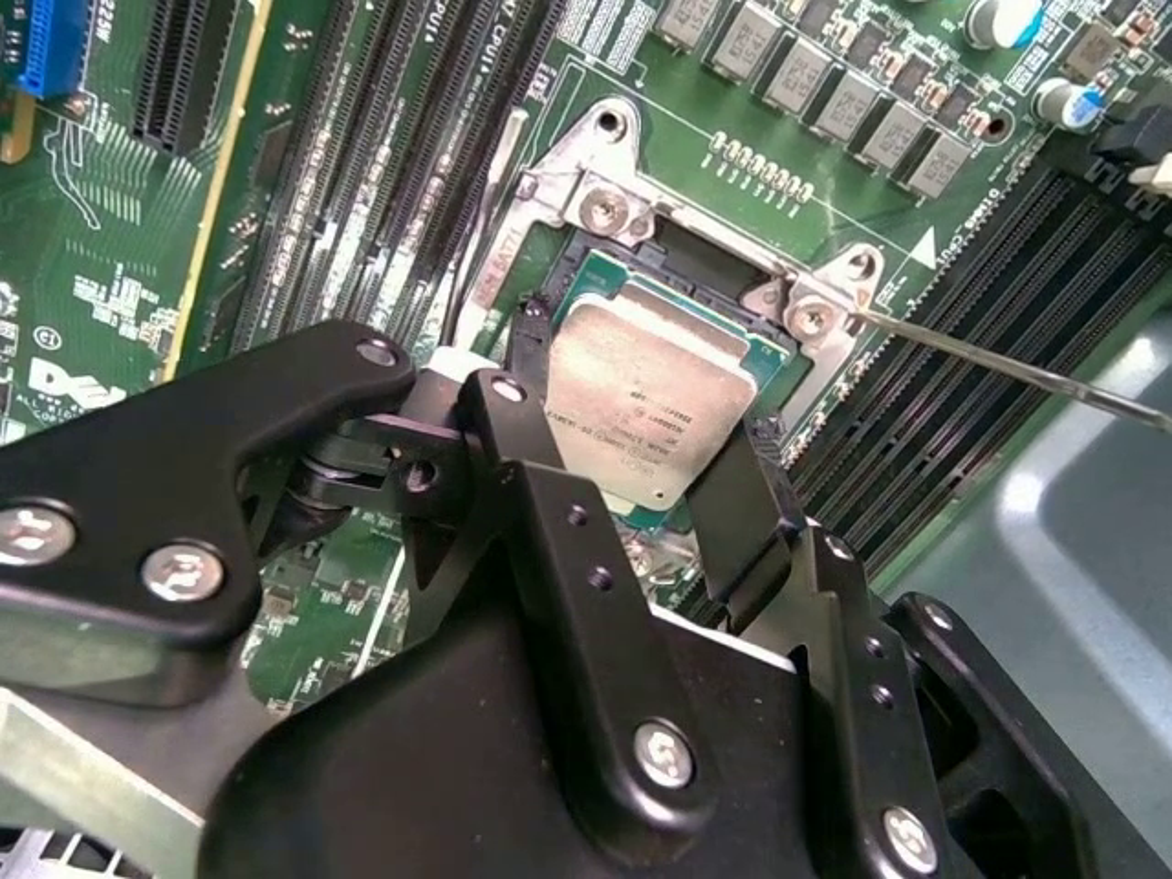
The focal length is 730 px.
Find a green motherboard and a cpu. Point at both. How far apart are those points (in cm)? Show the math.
Green motherboard: at (110, 275), depth ≈ 13.9 cm
Cpu: at (651, 412), depth ≈ 14.8 cm
Offset in the image plane ≈ 10.8 cm
Depth offset = 14.8 - 13.9 = 0.9 cm
Total distance = √(offset in the image plane² + depth offset²) = √(10.8² + 0.9²) = 10.8 cm
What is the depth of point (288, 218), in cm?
13.1
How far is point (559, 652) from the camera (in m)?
0.07
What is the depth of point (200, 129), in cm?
12.3
